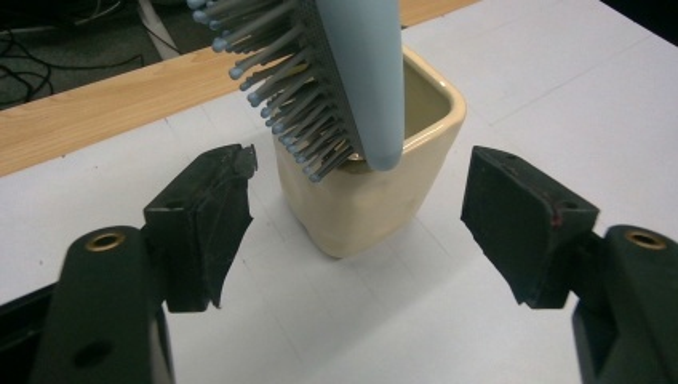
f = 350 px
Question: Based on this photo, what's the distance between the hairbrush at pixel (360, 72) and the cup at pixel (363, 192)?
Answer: Around 87 millimeters.

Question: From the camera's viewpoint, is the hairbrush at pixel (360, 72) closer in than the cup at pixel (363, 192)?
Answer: yes

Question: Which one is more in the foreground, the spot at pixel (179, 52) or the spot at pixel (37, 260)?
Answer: The spot at pixel (37, 260) is closer.

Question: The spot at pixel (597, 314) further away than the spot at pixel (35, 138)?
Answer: no

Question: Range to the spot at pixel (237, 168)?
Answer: Looks like 100 millimeters.

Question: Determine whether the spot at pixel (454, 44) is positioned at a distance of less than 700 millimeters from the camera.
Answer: yes

